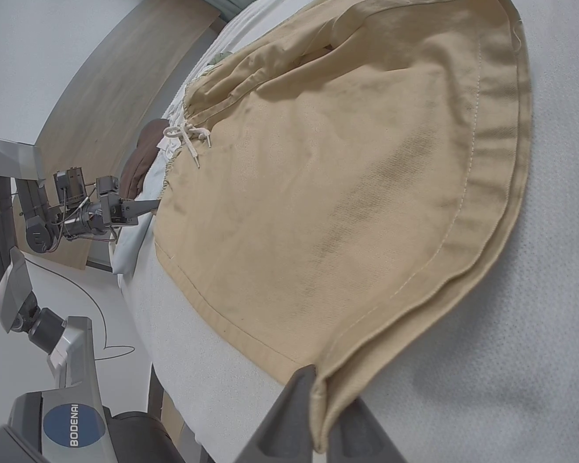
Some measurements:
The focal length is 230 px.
I want to know how far pixel [309, 38] is from the camera. I need it in millimetres.
168
Give the 3D distance separating pixel [115, 219] and pixel [236, 377]. I need it in millimetres.
353
Camera-to-pixel [236, 377] range, in millimetres?
141
How far does pixel [393, 102] lie from the point of view of this shot, in millimetres?
122
How far is pixel [393, 102] located from pixel [255, 205], in millimetres?
128
Check whether the distance from the camera to pixel [463, 193] is below 30 millimetres.
No
Camera-to-pixel [255, 205] range, in millimetres?
189
For my depth test, please say which of pixel [473, 131] and pixel [115, 219] is the farther object.
pixel [115, 219]
